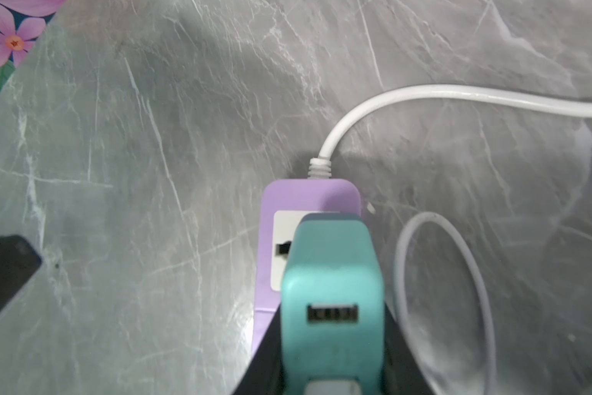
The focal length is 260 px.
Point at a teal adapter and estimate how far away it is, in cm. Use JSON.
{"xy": [332, 294], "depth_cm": 6.3}
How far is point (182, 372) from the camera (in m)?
0.127
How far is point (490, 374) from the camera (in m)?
0.107
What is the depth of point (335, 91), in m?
0.134
